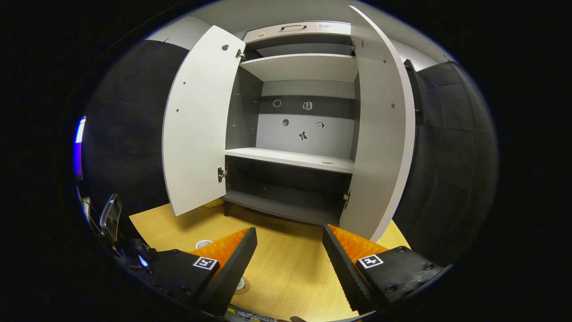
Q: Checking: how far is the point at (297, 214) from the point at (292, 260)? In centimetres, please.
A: Somewhere around 20.6 centimetres.
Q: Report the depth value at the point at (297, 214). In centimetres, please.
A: Maybe 53.2 centimetres.
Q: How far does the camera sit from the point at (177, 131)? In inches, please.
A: Maybe 12.0 inches.
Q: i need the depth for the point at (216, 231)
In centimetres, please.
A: Estimated at 50.7 centimetres.
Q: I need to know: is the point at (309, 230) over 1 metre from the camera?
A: No.
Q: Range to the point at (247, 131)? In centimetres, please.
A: The point at (247, 131) sits about 67.1 centimetres away.
